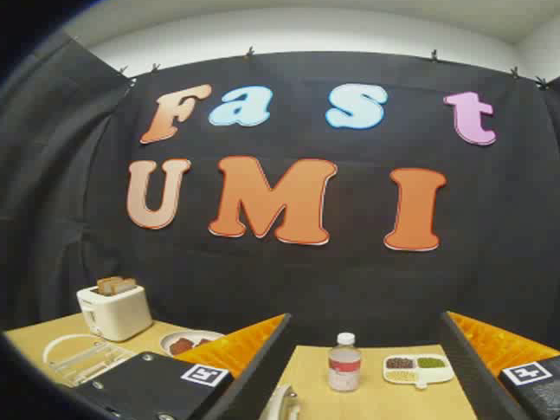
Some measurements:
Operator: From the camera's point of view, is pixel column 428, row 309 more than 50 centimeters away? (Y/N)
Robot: Y.
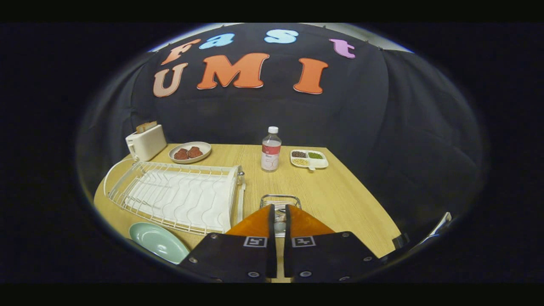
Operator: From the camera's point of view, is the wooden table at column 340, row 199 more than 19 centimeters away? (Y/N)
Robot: Y.
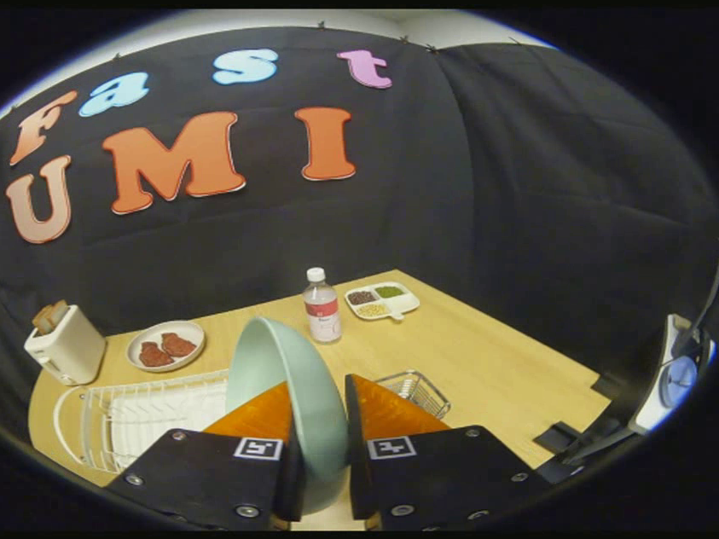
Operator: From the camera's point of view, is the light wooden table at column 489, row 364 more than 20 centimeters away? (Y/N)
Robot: Y.
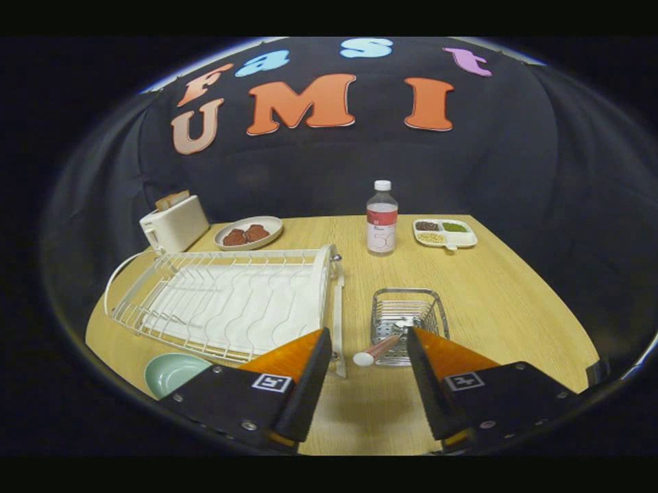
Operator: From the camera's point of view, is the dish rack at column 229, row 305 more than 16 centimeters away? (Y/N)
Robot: Y.
